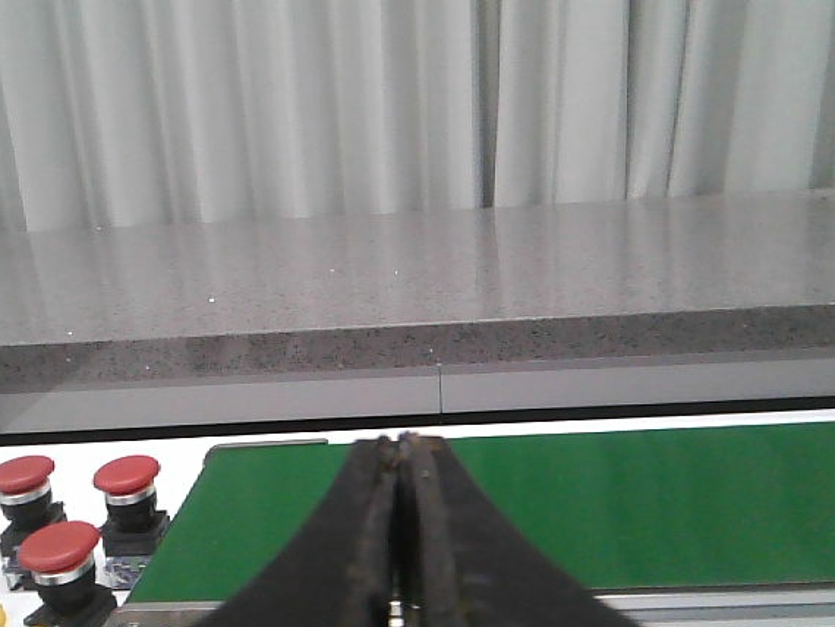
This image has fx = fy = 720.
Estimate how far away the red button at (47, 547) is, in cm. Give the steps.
Actual span ~ 3.6 cm
Opposite edges: (21, 547), (93, 547)
Span in the image = 93 - 21 = 72 px
Distance from the camera = focal length * actual span / span in the image = 720 * 3.6 / 72 = 36.0 cm
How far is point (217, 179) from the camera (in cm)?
107.2
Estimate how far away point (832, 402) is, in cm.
63.1
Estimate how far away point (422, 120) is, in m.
1.065
